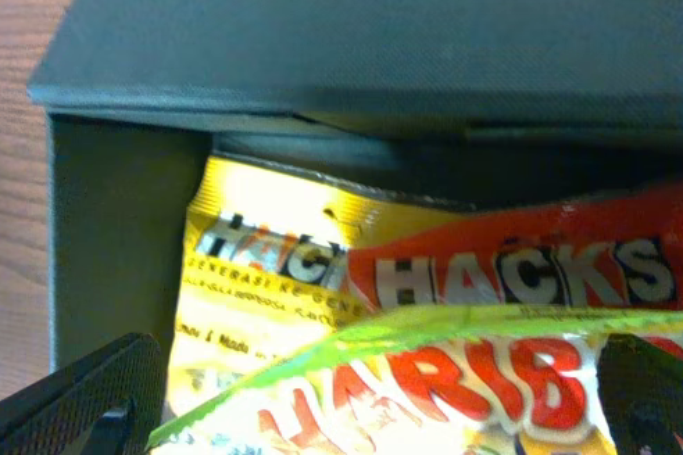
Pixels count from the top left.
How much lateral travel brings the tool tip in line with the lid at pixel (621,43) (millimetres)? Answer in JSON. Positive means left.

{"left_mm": -50}

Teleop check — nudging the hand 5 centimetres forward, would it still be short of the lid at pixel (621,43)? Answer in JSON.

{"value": false}

